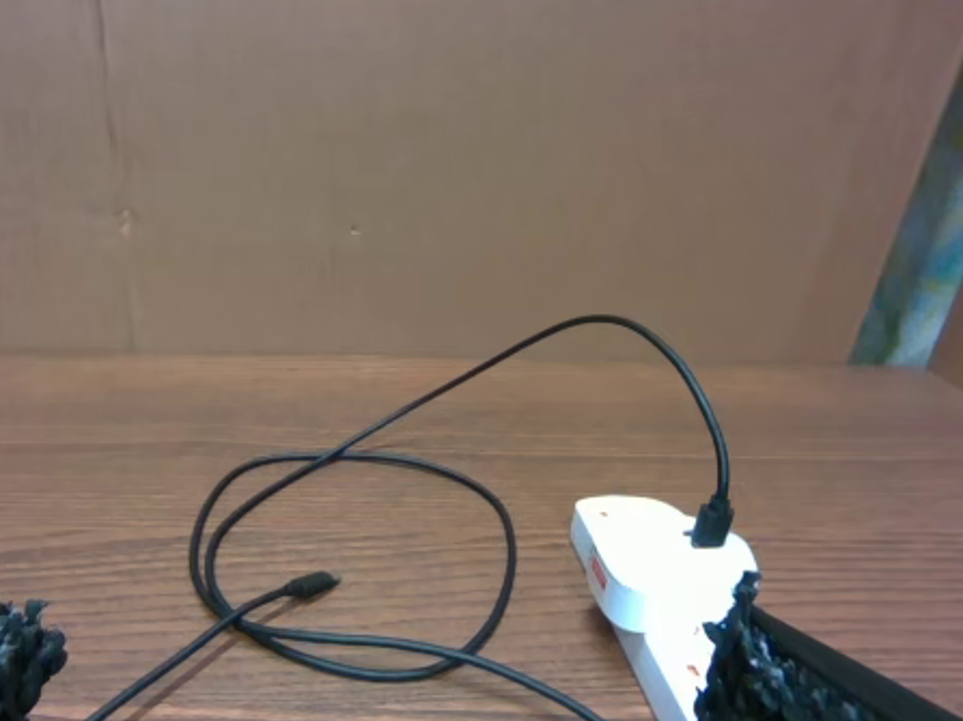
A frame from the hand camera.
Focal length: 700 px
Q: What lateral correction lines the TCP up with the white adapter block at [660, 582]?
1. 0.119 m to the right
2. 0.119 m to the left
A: 1. 0.119 m to the right
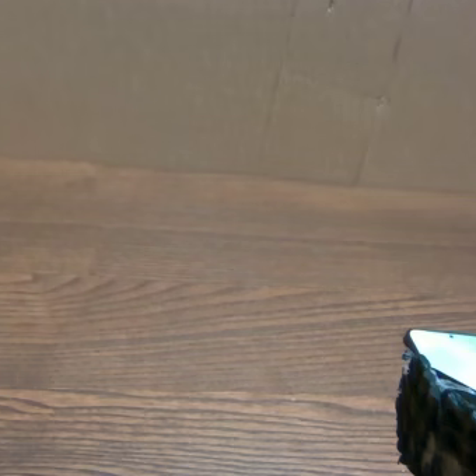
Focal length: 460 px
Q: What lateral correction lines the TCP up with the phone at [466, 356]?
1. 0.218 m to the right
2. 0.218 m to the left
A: 1. 0.218 m to the right
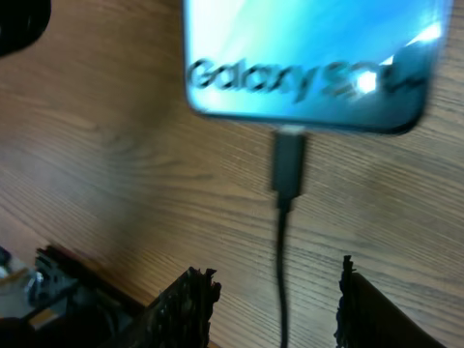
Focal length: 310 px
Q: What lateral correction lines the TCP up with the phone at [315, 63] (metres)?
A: 0.010 m to the right.
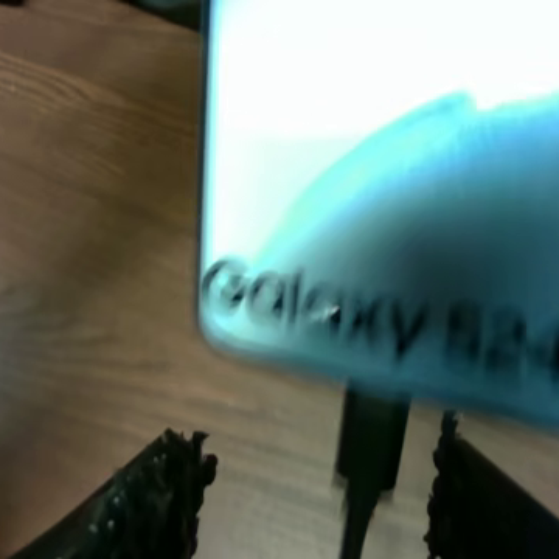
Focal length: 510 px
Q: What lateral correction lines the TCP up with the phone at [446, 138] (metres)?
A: 0.018 m to the right.
